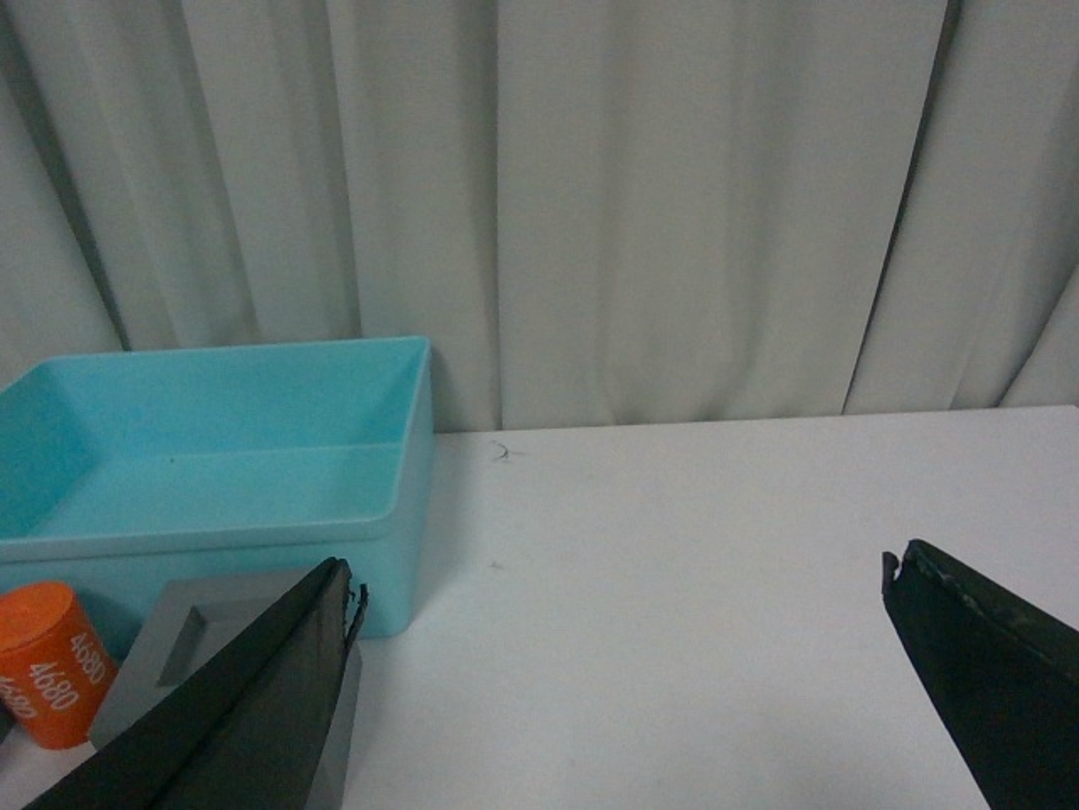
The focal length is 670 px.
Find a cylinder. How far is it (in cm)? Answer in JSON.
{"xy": [51, 664], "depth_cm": 33.2}
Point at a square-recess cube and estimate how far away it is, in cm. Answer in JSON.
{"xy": [187, 633], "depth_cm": 32.7}
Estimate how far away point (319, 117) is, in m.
0.467
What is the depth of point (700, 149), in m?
0.484
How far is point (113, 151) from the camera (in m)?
0.485
